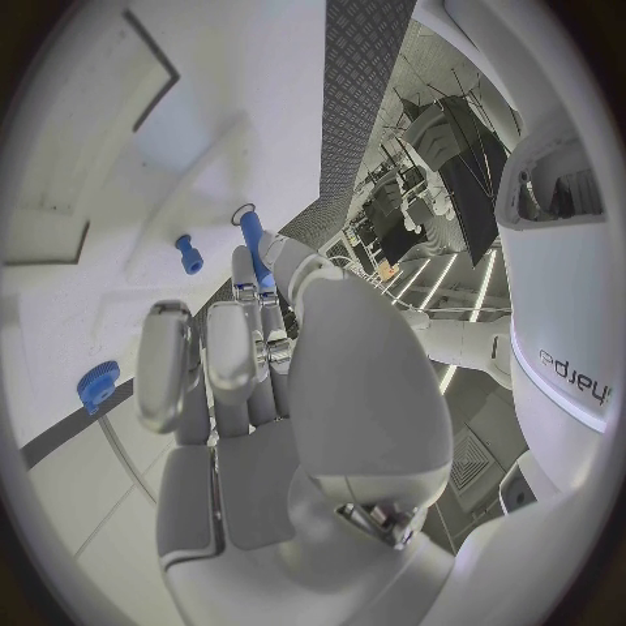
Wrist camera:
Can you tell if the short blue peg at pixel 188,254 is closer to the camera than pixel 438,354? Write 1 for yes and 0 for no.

1

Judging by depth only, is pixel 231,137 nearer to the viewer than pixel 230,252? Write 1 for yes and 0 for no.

1

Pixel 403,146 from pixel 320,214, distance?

2308 mm

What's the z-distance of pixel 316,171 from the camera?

167 mm

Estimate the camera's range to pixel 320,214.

305 mm

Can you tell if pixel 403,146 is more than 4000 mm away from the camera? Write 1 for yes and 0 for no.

0

